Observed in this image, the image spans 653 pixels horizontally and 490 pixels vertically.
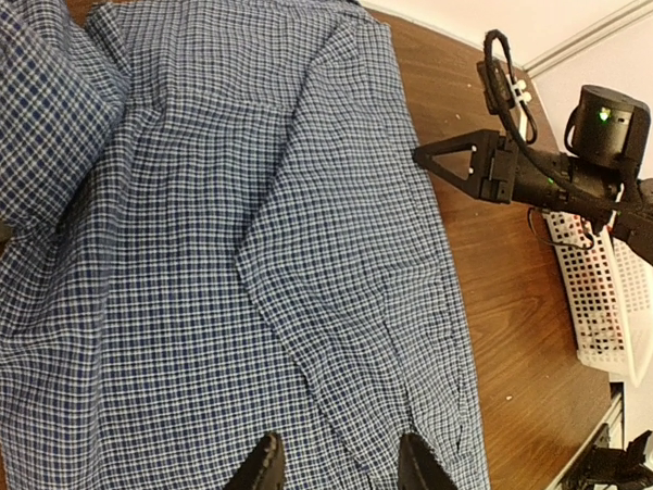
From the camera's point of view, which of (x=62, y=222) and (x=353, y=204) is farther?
(x=353, y=204)

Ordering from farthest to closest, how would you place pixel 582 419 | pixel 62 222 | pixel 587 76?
1. pixel 587 76
2. pixel 582 419
3. pixel 62 222

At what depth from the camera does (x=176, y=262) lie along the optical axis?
233 mm

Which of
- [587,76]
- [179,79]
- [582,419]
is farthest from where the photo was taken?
[587,76]

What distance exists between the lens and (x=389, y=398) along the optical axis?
10.86 inches

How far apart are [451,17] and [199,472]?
0.663 metres

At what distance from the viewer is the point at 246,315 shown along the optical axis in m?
0.250

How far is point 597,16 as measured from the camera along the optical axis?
0.485 meters

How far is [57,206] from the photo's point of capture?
16.5 cm

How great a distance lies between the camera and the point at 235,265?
0.837 ft

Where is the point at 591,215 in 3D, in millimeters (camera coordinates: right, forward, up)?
(252, 285, 31)

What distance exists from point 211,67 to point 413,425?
337 mm

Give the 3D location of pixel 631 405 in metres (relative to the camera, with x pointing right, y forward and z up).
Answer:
(0.642, 0.529, -0.332)

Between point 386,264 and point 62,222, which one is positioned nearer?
point 62,222

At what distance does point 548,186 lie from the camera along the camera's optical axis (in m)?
0.290

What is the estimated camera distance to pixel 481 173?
0.302 meters

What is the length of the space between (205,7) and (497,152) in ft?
0.947

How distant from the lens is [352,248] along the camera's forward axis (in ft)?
0.953

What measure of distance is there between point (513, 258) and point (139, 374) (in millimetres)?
423

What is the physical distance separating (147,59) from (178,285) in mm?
177

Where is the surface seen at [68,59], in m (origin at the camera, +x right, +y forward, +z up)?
(-0.132, 0.140, 0.096)

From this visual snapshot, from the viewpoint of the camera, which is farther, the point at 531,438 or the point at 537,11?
the point at 537,11
